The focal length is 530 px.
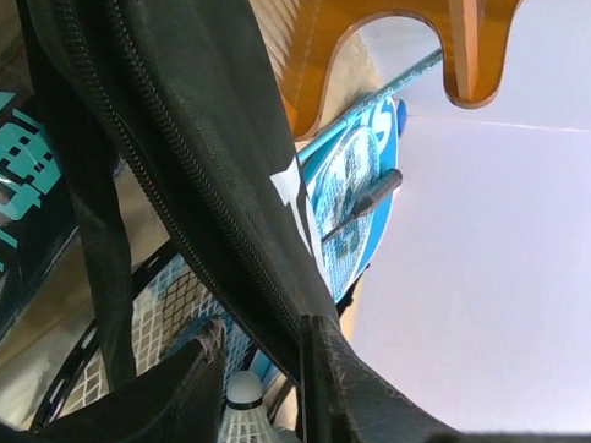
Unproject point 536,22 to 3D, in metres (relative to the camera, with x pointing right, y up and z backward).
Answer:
(0.258, 0.212, -0.560)

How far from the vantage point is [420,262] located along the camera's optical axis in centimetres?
85.9

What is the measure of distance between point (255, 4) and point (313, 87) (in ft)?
0.27

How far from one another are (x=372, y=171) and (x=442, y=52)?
322 mm

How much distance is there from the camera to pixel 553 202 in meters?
0.81

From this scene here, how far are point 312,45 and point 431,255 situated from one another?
0.50 metres

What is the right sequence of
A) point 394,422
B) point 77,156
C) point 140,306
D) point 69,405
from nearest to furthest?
point 394,422
point 77,156
point 69,405
point 140,306

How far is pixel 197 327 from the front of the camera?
12.21 inches

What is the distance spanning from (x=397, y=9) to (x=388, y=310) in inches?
21.31

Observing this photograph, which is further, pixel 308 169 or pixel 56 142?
pixel 308 169

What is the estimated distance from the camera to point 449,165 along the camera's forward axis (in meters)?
0.88

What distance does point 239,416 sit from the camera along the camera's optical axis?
384 millimetres

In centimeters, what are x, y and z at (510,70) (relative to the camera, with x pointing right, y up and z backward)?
(27.9, 19.5, -68.0)

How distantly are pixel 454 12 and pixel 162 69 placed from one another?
0.669 ft

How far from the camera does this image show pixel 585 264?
0.77 meters

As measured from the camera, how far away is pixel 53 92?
158mm

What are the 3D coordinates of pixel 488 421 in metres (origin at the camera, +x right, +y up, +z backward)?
(0.291, -0.301, -0.773)

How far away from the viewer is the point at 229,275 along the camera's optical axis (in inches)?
6.19

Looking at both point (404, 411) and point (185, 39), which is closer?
point (404, 411)

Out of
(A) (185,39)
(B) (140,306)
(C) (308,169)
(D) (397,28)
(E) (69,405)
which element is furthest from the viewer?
(D) (397,28)

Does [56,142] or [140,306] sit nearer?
[56,142]

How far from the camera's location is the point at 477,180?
0.85 meters
